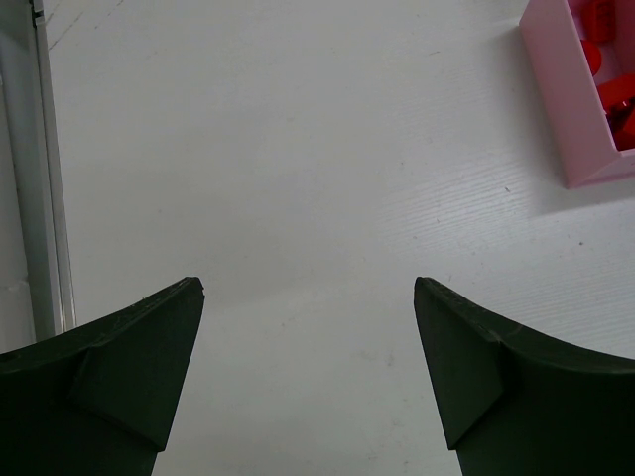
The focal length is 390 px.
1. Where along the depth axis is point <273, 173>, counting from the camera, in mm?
367 mm.
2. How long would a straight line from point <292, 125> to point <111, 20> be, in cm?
25.0 cm.
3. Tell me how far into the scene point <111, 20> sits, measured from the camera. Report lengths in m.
0.425 m.
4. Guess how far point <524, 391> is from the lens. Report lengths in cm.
6.9 cm.
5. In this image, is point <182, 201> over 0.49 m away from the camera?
No.
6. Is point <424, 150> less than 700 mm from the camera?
Yes.
